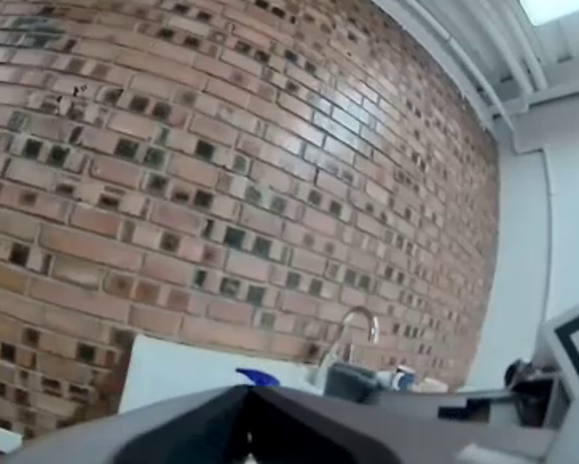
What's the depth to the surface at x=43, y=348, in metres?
0.316m from the camera.
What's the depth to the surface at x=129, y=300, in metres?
That's 0.432m.
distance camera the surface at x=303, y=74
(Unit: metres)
Approximately 0.704m.
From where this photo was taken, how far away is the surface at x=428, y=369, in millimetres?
Estimated at 979mm.
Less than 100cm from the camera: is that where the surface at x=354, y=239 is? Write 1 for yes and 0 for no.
1
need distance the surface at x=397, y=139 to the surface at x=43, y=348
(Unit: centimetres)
125.9cm or so.
